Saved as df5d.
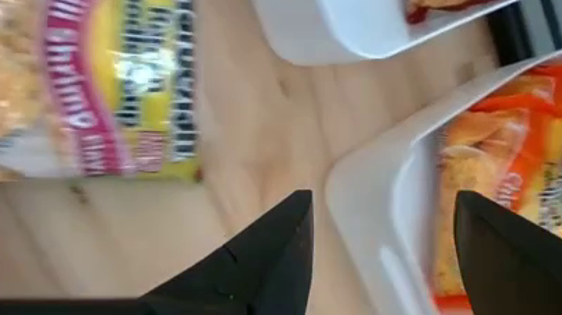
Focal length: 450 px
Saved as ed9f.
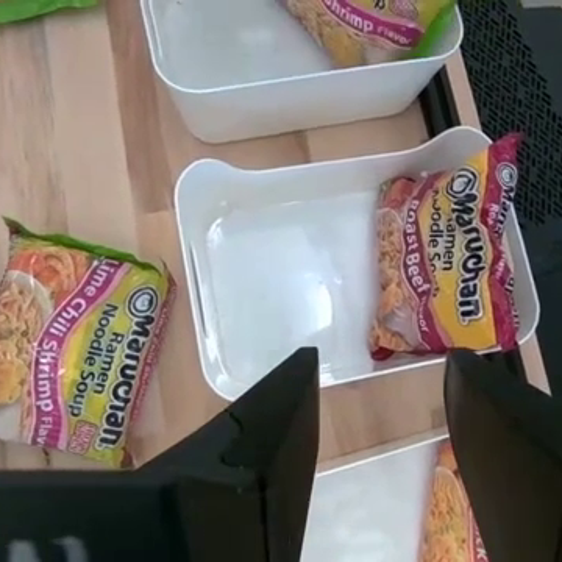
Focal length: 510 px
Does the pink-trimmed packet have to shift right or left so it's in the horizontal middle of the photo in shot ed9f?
left
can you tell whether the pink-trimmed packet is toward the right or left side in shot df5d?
left
